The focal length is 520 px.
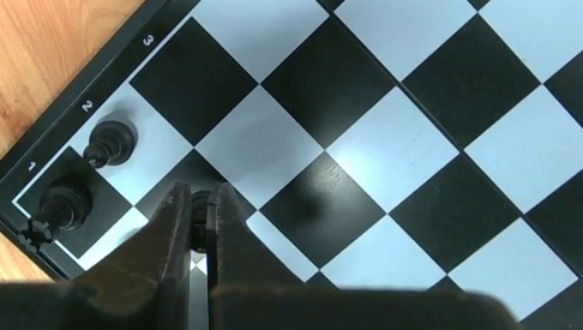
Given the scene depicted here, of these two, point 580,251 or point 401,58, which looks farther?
point 580,251

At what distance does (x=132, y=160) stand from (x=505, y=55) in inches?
5.02

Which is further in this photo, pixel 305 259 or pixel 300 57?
pixel 305 259

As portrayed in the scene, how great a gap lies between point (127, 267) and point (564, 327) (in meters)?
0.174

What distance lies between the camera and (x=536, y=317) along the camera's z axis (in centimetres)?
19.9

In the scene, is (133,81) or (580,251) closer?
(133,81)

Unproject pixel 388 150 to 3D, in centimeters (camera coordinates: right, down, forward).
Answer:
(3.1, -0.5, 17.8)

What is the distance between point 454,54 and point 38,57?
14.6 centimetres

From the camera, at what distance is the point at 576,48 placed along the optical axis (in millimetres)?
171

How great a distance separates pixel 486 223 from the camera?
7.38 inches

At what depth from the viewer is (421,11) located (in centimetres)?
16.5

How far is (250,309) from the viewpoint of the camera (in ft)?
0.111

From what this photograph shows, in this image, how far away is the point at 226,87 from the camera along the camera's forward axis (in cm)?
17.0

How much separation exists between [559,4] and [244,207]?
4.69 inches

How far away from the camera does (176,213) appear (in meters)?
0.114

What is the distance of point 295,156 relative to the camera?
7.01 inches

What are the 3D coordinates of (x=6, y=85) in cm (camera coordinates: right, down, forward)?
(-10.8, -3.0, 18.2)

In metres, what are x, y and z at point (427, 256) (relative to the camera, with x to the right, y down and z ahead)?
(0.047, 0.031, 0.191)

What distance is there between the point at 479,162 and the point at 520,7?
51 millimetres

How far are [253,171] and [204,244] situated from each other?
3.07 inches

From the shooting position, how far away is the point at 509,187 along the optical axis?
184 millimetres
